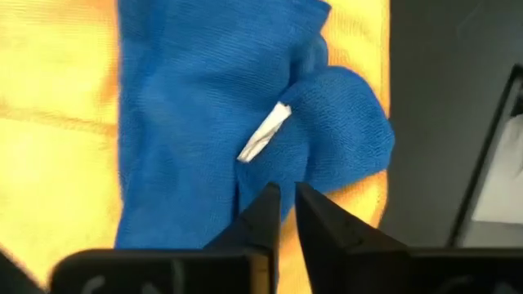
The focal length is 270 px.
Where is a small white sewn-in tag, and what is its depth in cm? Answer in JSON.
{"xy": [267, 129], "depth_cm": 14.2}
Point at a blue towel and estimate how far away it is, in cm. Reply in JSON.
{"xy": [224, 57], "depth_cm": 13.1}
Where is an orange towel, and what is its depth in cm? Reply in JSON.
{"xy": [60, 204], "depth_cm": 14.6}
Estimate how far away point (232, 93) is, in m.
0.139
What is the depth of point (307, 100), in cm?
14.0
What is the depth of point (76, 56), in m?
0.139
